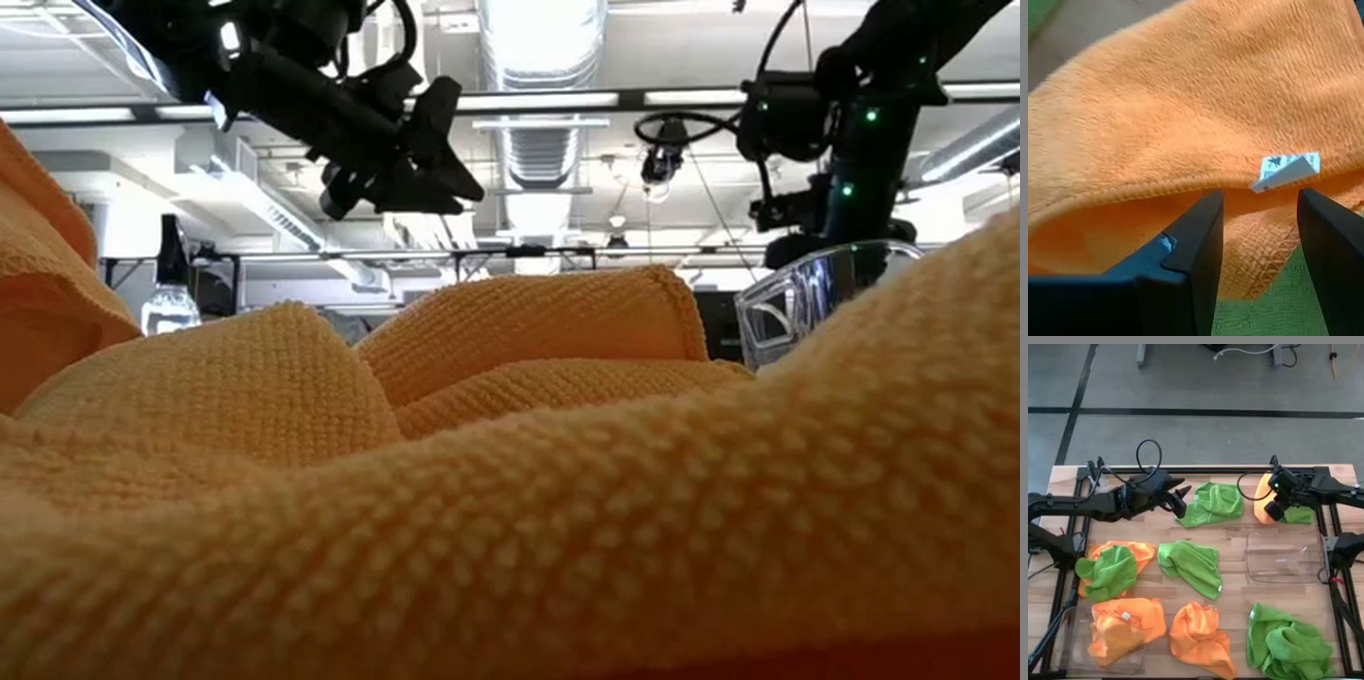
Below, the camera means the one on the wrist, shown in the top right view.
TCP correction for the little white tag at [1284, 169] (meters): right: 0.006 and up: 0.009
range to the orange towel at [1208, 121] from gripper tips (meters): 0.049
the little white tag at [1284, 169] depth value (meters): 0.116
